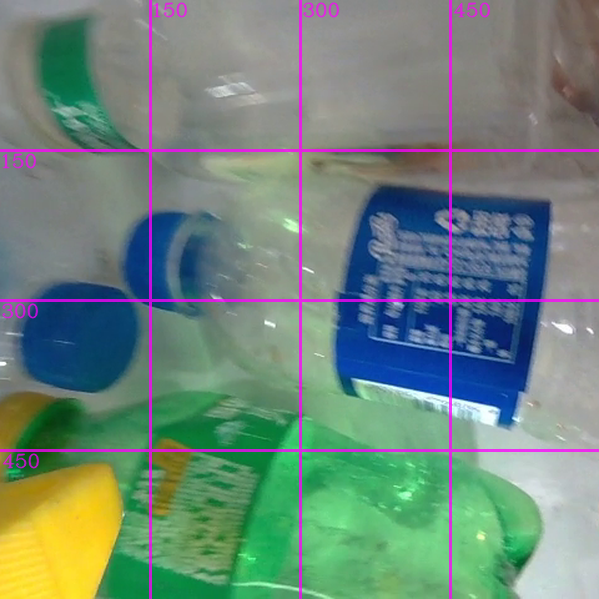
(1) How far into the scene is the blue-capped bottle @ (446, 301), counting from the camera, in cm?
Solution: 10 cm.
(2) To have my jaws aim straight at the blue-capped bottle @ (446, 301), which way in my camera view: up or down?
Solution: Up.
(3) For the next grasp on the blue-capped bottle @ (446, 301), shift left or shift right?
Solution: Right.
